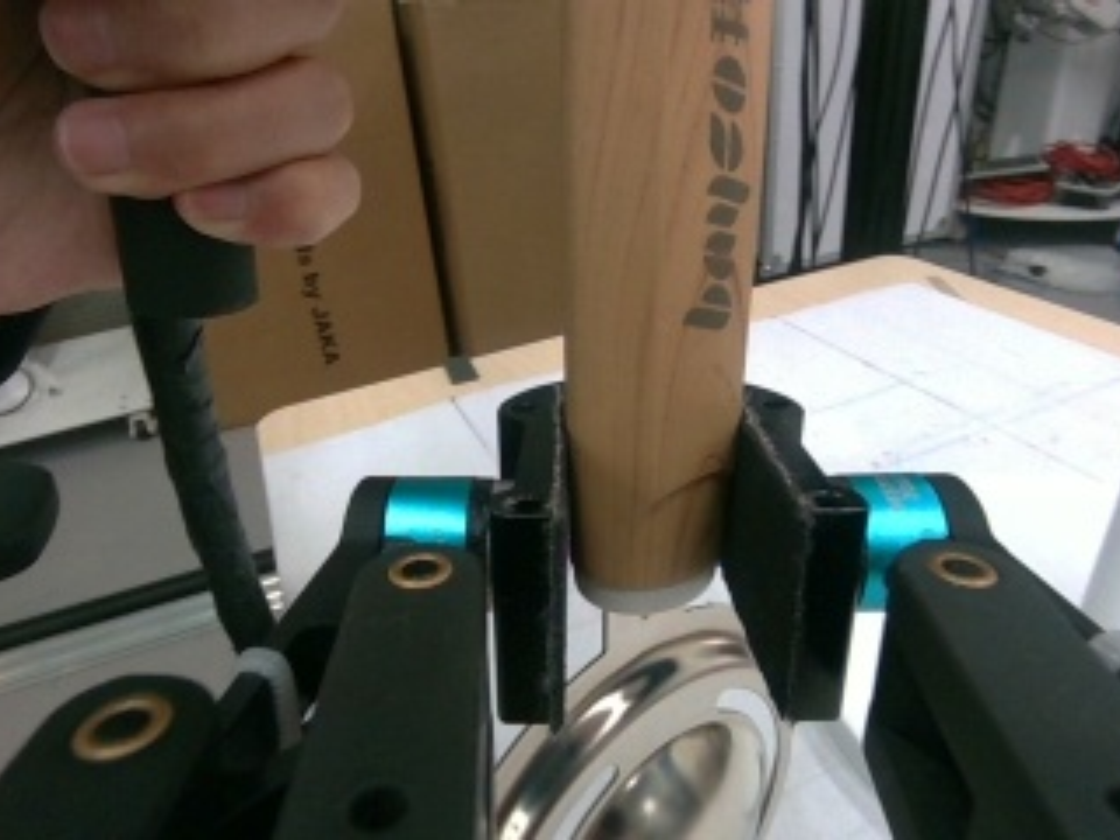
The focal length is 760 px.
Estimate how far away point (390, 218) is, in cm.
178.3
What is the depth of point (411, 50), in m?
1.651
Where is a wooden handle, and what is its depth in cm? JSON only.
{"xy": [663, 57], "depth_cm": 8.0}
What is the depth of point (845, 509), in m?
0.075
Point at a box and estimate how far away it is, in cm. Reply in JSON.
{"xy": [337, 330], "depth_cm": 185.5}
